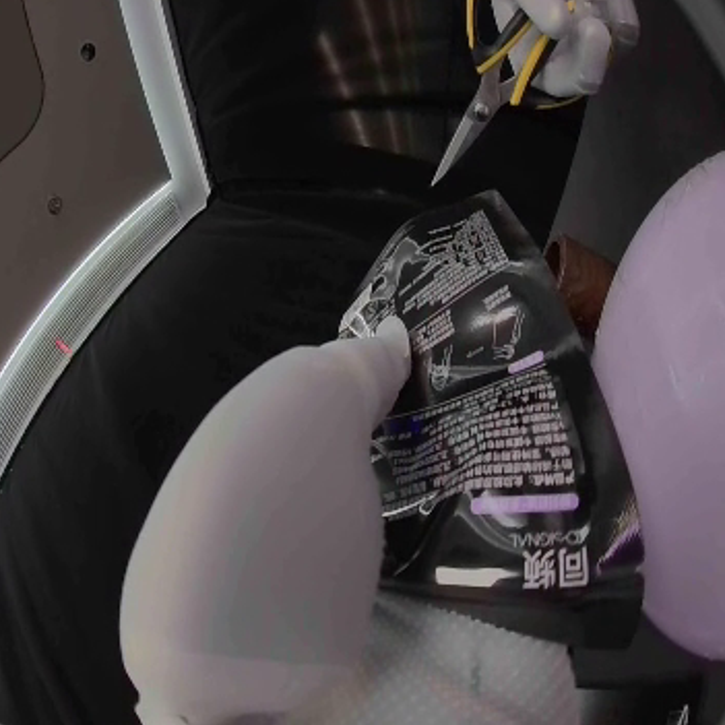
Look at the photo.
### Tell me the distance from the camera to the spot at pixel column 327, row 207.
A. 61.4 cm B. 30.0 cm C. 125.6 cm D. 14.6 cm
C.

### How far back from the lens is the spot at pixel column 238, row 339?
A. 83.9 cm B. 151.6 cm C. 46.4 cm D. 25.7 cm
A.

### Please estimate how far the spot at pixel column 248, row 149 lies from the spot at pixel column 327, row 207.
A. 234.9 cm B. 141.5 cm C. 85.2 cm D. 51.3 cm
D.

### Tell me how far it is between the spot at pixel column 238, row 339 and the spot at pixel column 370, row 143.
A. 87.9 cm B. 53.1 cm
A.

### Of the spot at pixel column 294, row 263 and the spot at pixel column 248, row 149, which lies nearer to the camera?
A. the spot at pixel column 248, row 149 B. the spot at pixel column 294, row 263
B.

